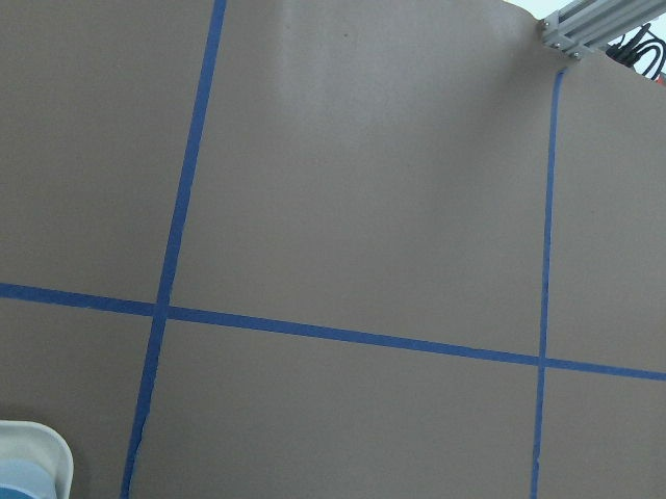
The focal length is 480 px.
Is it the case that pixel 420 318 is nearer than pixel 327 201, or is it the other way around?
pixel 327 201

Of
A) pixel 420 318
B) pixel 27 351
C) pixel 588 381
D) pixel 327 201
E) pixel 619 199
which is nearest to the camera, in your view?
pixel 27 351

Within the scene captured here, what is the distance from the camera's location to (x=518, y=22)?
563 millimetres

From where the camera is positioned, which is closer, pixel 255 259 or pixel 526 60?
pixel 255 259

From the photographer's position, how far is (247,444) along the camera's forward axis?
0.388 metres

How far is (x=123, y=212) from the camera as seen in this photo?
1.204ft

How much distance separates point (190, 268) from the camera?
38.3 centimetres

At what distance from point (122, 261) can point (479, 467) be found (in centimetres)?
38.4

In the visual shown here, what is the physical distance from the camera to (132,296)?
0.364m

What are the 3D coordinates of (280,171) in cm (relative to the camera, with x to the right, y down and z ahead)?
(-4.7, -7.1, 42.3)

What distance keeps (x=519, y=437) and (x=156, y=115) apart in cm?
46.6

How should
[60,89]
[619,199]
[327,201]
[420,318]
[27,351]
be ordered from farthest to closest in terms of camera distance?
[619,199], [420,318], [327,201], [60,89], [27,351]

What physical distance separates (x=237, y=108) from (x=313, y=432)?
0.932 feet

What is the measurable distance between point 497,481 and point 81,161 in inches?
18.86

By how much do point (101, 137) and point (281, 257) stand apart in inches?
6.57

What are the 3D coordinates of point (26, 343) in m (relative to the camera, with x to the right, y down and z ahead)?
(-0.212, 0.063, 0.333)

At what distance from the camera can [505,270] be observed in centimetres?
51.8

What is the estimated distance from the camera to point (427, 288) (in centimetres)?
47.4

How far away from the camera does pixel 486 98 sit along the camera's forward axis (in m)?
0.531

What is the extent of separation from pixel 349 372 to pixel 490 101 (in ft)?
1.091

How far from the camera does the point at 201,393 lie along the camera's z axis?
0.377 metres

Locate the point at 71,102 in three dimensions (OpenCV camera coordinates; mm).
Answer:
(-195, -112, 359)

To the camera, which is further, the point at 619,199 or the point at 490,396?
the point at 619,199
